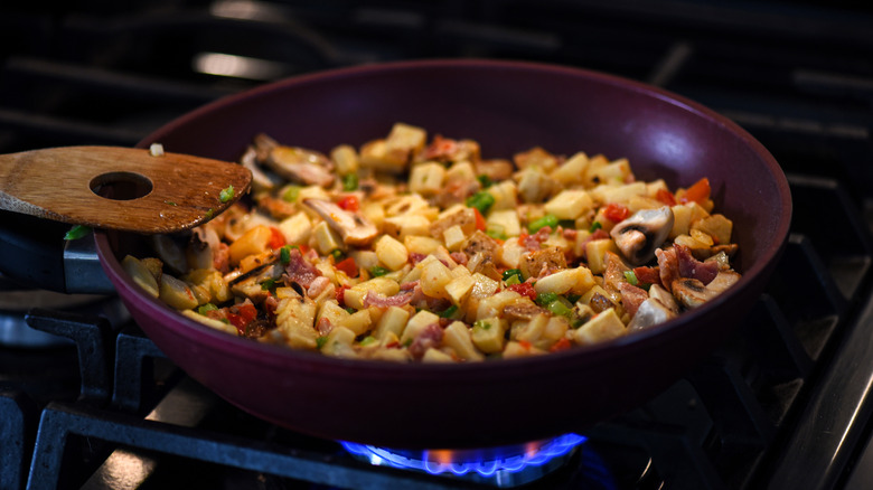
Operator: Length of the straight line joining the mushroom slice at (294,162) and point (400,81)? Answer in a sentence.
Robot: The distance from the mushroom slice at (294,162) to point (400,81) is 6.8 centimeters.
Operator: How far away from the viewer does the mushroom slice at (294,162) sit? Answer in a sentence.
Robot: The depth at the mushroom slice at (294,162) is 56.2 centimeters.
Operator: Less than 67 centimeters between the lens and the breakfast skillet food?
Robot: Yes
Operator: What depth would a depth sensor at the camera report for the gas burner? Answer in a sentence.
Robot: The depth of the gas burner is 44.2 centimeters.
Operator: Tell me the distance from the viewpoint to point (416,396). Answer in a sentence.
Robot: Measured from the camera, point (416,396) is 38.6 centimeters away.
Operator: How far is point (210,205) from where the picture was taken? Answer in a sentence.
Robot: By my estimate, point (210,205) is 47.2 centimeters from the camera.
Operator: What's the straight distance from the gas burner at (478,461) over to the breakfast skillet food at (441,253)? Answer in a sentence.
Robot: The Euclidean distance from the gas burner at (478,461) to the breakfast skillet food at (441,253) measures 9.5 centimeters.
